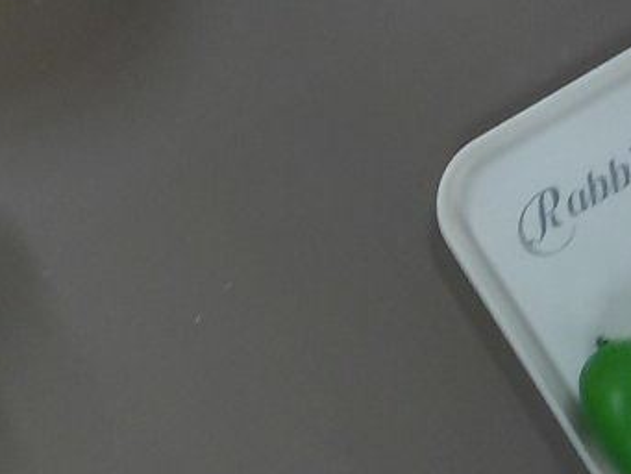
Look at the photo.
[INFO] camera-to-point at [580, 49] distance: 387 millimeters
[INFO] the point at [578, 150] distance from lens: 384 millimeters
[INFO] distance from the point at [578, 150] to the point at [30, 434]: 290 millimeters
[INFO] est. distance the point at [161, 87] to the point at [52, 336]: 130 millimeters
